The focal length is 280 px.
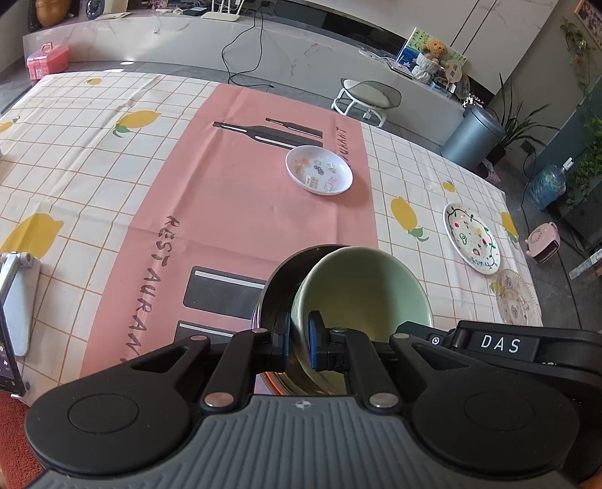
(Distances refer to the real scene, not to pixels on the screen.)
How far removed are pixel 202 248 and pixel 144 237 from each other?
0.064m

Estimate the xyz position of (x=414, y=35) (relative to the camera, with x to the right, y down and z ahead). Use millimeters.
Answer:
(642, -1230, 1151)

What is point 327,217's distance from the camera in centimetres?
34.5

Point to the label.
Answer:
(500, 343)

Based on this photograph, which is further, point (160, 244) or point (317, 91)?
point (317, 91)

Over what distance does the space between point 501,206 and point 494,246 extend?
20.2 cm

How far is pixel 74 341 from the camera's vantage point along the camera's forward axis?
7.13 inches

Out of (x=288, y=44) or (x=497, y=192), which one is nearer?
(x=497, y=192)

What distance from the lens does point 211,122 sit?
0.379m

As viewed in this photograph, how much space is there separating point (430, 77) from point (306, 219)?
1.531 metres

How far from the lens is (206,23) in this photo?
39.99 inches

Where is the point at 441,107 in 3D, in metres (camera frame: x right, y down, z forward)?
(0.786, -0.817, 1.297)

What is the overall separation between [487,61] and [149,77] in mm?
1846

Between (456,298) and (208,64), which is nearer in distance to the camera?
(456,298)

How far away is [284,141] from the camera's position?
0.400 m

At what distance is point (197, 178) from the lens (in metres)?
0.316

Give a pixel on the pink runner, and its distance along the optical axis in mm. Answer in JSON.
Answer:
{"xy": [241, 211], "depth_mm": 311}

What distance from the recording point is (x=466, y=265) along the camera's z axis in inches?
15.33

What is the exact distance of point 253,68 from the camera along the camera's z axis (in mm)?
1243
